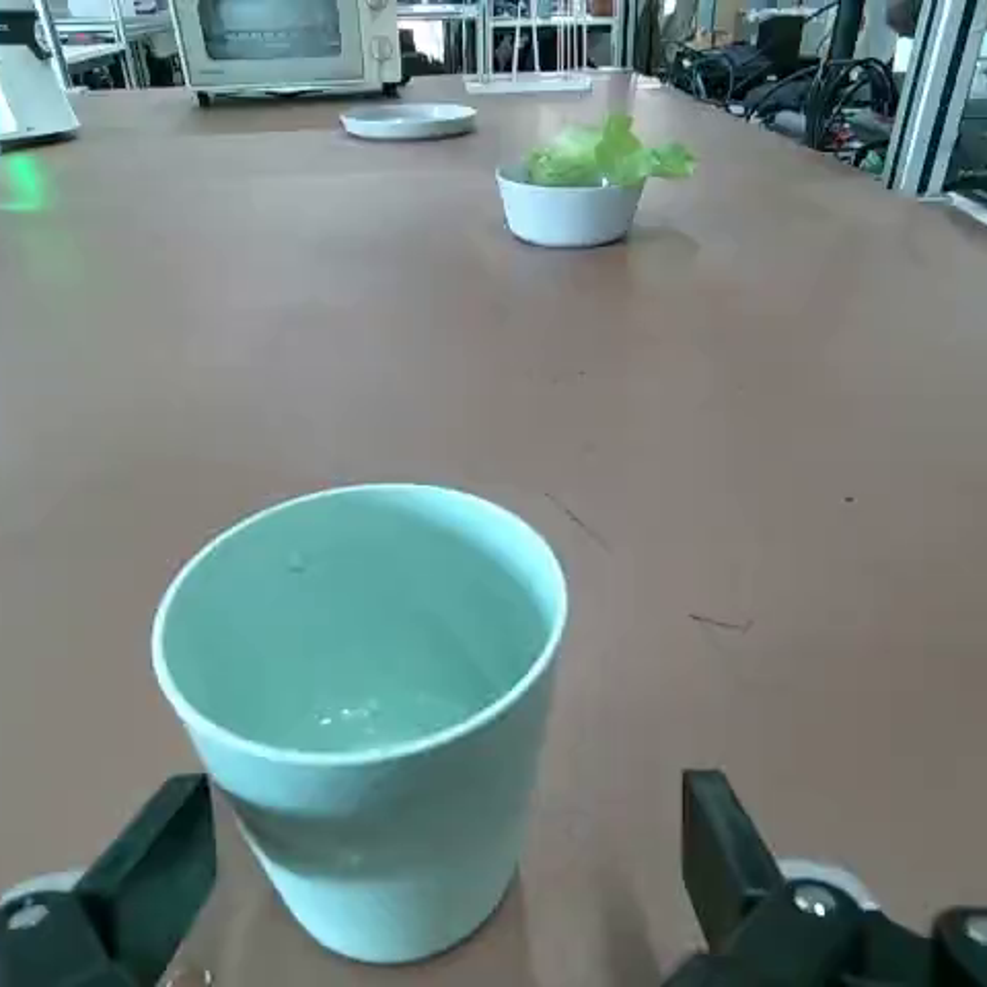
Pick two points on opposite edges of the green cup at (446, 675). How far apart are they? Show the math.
Actual span: about 6.7 cm
Opposite edges: (228, 802), (568, 606)
Span in the image = sqrt((568 - 228)^2 + (802 - 606)^2) = 392 px
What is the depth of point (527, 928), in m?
0.178
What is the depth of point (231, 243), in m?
0.644
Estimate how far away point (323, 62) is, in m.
1.344
